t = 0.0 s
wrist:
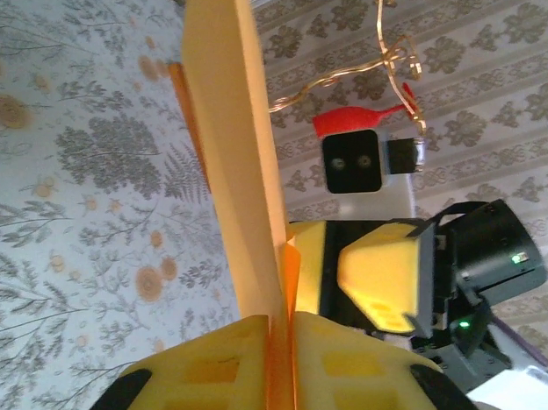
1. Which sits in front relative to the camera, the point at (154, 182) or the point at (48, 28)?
the point at (48, 28)
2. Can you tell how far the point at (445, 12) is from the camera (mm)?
610 millimetres
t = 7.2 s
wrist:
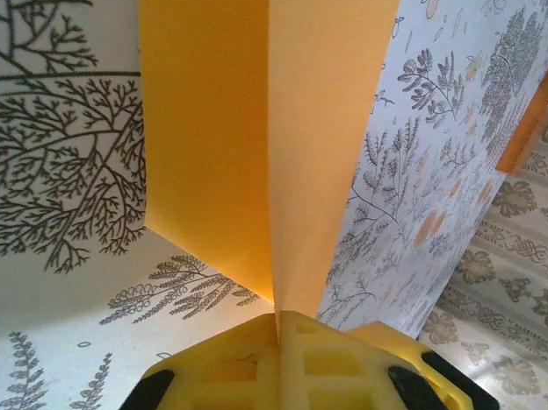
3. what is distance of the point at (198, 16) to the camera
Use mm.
62 millimetres
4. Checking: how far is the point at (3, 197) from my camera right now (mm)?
61 millimetres
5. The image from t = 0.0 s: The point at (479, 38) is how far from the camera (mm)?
592 millimetres
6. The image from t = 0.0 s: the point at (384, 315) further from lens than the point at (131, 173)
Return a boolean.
false
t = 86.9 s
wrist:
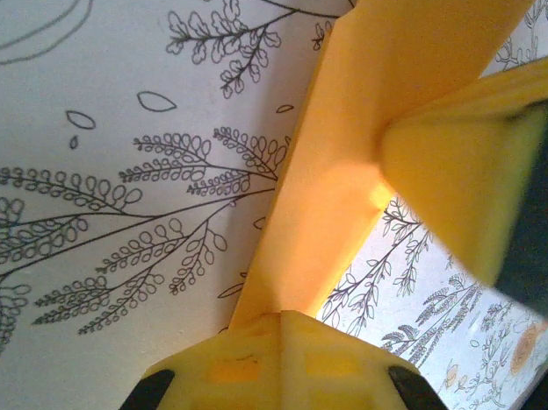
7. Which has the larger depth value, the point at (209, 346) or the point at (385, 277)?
the point at (385, 277)
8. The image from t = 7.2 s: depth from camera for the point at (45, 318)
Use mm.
77 millimetres
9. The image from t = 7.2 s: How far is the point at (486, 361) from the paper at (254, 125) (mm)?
739 millimetres
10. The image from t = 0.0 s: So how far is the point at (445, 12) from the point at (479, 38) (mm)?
78 millimetres
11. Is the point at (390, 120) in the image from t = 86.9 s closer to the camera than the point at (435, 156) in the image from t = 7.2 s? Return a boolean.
true
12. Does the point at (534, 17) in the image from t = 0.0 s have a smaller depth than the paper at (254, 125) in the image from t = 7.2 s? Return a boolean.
false
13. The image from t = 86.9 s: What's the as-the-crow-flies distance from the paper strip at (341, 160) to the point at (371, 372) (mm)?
51 millimetres
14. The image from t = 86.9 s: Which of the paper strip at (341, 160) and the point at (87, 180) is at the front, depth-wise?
the point at (87, 180)
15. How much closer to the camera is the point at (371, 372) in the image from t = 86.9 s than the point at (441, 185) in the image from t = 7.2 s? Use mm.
217 millimetres
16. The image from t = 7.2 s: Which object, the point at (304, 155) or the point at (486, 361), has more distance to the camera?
the point at (486, 361)
